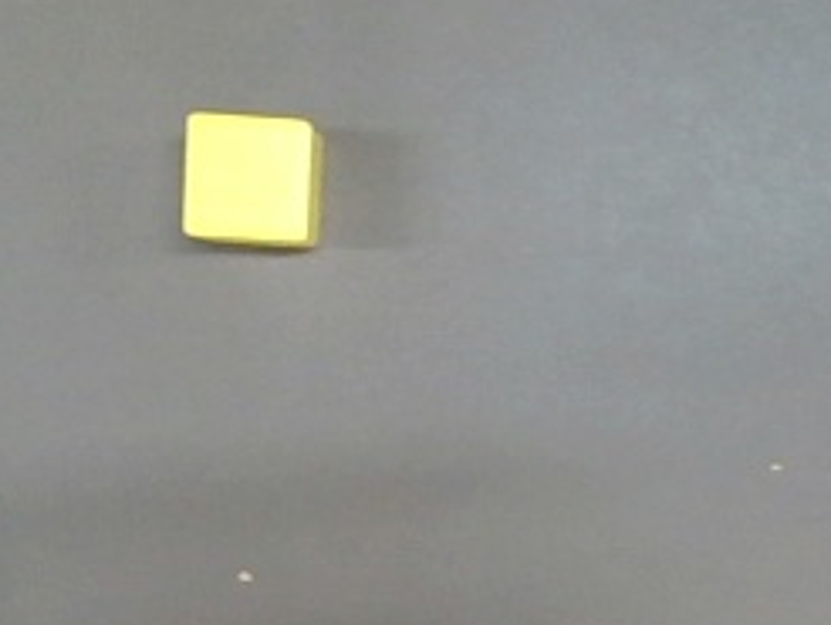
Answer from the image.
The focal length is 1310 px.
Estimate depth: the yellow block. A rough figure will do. I'd estimate 53 cm.
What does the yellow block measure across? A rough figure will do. About 5 cm.
